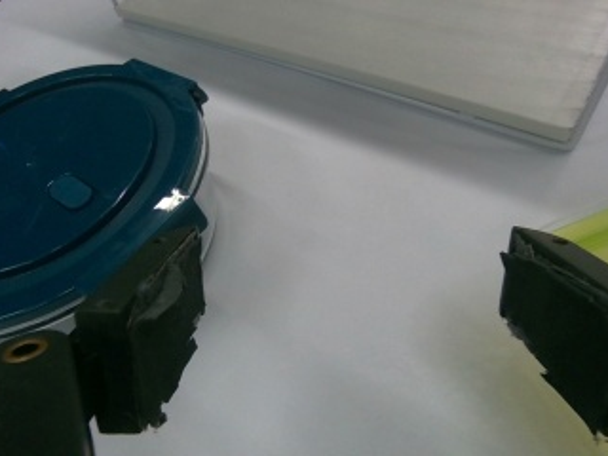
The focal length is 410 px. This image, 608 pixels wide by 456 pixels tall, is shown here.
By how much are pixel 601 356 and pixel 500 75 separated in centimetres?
22.4

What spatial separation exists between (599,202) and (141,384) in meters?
0.222

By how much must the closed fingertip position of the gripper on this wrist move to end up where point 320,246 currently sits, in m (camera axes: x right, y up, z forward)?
(-0.004, -0.003, 0.103)

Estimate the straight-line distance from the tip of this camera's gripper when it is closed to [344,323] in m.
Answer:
0.087

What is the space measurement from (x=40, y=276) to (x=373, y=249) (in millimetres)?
142

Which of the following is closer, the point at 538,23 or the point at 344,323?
the point at 344,323

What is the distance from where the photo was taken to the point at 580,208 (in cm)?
20.1

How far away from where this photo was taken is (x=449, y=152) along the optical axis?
23.5cm

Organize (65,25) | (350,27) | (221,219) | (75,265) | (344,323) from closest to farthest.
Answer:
(75,265), (344,323), (221,219), (350,27), (65,25)

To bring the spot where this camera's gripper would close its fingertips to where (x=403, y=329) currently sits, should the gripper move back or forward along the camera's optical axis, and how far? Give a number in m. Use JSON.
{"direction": "forward", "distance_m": 0.071}

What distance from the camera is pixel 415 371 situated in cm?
17.3

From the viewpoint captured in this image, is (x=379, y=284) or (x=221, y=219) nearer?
(x=379, y=284)

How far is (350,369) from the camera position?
17.8 centimetres

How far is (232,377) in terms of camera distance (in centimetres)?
18.5

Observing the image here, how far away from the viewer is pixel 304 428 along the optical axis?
168mm

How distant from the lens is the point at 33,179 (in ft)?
0.582

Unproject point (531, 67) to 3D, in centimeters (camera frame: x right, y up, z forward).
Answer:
(13.8, 9.7, 24.5)

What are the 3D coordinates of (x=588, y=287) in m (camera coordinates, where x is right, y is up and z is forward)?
(0.050, -0.011, 0.071)

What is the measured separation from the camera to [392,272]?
200mm

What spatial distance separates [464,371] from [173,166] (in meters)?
0.146

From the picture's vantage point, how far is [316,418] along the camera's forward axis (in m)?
0.169

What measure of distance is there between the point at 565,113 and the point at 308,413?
204 millimetres

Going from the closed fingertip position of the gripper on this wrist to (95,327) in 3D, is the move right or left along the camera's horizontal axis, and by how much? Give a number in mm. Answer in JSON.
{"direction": "left", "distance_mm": 45}

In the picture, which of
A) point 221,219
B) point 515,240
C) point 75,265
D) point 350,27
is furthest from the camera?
point 350,27

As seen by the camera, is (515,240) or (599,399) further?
(515,240)

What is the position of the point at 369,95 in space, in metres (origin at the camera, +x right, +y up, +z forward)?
(0.044, 0.088, 0.274)

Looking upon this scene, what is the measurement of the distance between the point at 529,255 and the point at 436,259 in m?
0.115
